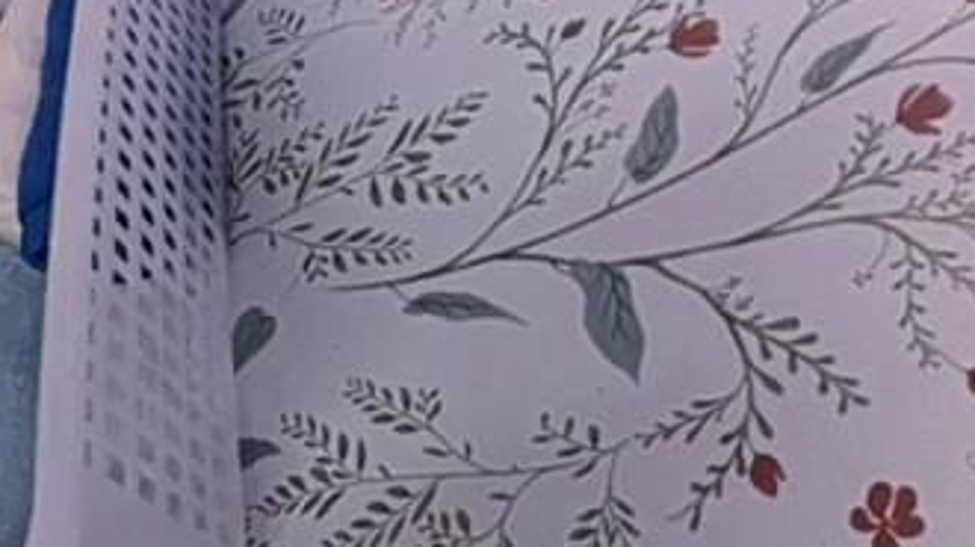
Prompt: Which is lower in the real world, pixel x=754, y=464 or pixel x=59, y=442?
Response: Pixel x=754, y=464

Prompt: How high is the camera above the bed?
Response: Roughly 22.6 centimeters

